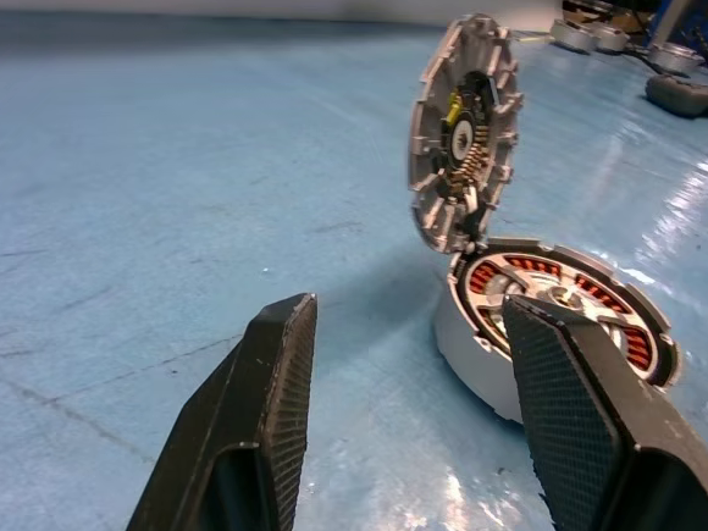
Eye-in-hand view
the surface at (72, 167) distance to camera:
263 mm
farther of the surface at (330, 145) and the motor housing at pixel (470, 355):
the surface at (330, 145)
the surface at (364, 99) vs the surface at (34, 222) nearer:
the surface at (34, 222)
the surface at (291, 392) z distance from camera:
80 mm
